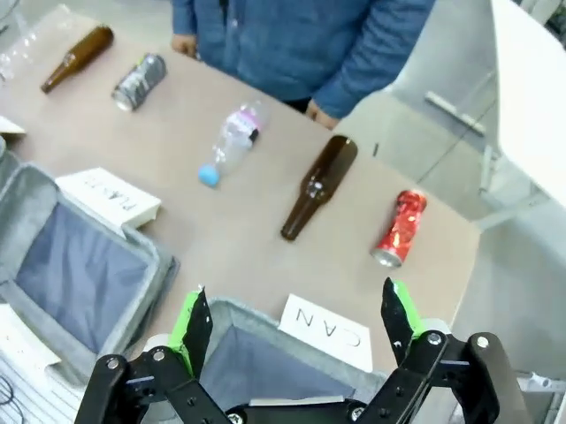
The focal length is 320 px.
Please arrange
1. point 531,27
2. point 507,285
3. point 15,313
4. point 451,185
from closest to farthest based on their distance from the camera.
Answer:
1. point 15,313
2. point 531,27
3. point 507,285
4. point 451,185

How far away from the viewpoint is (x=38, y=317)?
378mm

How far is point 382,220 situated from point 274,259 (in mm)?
194

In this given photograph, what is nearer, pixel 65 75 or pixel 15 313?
pixel 15 313

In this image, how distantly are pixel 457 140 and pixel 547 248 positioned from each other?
3.098 ft

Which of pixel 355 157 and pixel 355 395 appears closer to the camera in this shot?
pixel 355 395

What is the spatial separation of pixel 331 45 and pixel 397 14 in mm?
135

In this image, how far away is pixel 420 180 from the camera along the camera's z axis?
1.637m

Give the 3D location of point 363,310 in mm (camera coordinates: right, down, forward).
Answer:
(123, 143, 473)

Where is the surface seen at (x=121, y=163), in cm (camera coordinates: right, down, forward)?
(-27.0, -9.0, 48.8)

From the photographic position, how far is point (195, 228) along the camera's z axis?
1.558ft

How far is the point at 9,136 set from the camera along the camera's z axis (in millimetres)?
465

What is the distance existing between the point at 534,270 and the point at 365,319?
1740mm

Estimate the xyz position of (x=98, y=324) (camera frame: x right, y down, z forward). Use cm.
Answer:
(-27.1, 15.7, 40.2)

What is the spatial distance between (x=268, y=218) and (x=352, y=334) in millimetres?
214

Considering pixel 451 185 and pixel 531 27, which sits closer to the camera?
pixel 531 27

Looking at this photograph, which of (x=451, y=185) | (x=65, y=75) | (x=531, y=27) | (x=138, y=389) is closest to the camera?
(x=138, y=389)

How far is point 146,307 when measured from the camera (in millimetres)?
372

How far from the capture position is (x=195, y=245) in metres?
0.467

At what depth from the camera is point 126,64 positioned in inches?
21.67

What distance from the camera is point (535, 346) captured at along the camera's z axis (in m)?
1.357

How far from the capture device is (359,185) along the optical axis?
0.539 metres

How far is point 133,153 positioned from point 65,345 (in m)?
0.331
